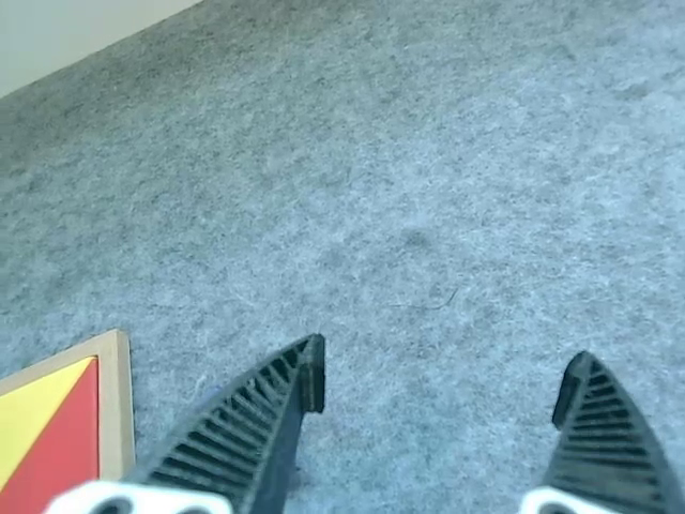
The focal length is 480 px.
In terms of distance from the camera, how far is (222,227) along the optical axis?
246 mm

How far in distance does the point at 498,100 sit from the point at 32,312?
262 millimetres

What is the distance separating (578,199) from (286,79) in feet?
0.619

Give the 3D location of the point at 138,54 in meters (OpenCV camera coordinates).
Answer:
(-0.165, -0.155, 0.370)

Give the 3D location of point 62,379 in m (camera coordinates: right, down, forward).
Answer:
(-0.127, 0.053, 0.211)

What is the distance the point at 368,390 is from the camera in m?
0.181

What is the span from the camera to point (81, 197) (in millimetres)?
293

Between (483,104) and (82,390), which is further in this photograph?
(483,104)

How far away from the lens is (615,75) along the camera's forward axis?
0.228 meters

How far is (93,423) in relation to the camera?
7.68 inches

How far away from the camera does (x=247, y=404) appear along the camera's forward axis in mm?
96

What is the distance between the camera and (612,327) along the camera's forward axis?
0.553 feet

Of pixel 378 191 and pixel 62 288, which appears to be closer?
pixel 378 191

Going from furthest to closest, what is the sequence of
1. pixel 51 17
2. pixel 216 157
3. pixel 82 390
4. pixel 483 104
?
pixel 51 17
pixel 216 157
pixel 483 104
pixel 82 390

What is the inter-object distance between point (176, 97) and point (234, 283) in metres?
0.166

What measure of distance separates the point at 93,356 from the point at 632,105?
0.264 metres

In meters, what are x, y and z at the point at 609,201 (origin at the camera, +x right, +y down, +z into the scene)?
(0.102, -0.022, 0.195)

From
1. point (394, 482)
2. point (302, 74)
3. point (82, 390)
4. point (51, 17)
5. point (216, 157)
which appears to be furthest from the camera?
point (51, 17)

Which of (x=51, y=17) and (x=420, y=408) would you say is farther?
(x=51, y=17)

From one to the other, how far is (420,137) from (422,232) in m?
0.058

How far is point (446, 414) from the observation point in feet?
0.554

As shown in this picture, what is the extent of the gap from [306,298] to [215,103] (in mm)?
165

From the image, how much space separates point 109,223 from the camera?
273 mm
